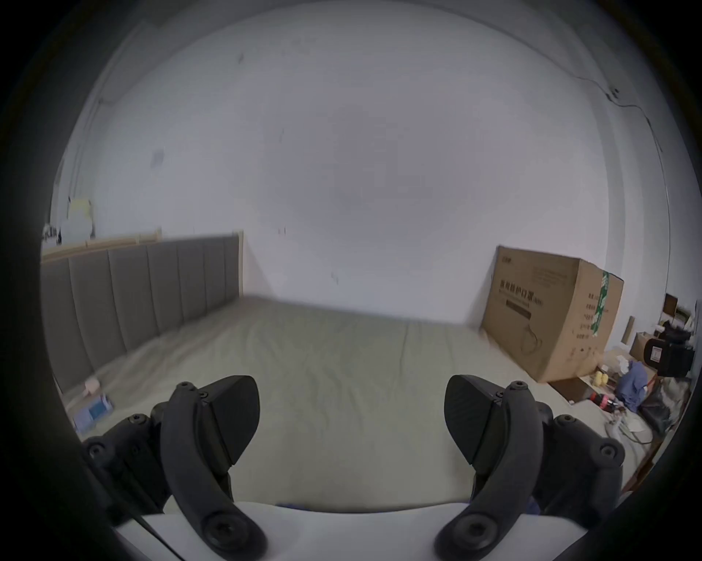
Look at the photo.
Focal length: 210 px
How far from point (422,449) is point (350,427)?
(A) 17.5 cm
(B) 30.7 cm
(A)
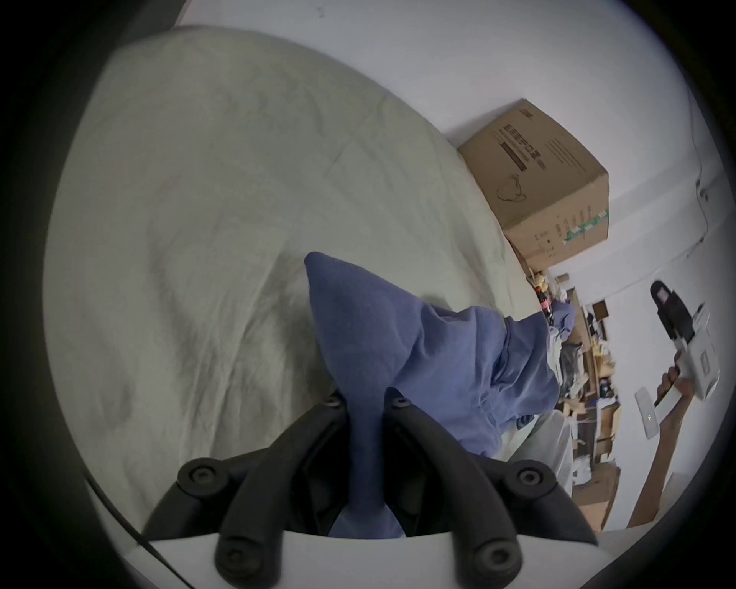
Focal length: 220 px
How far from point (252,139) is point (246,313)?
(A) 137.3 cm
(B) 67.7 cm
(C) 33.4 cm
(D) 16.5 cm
(D)
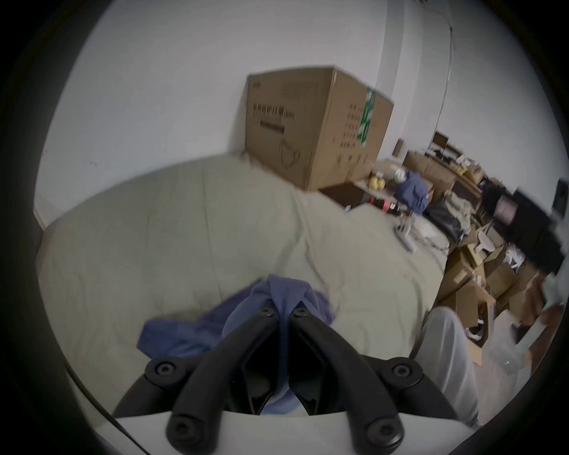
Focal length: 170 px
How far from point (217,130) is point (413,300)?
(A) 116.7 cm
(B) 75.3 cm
(A)
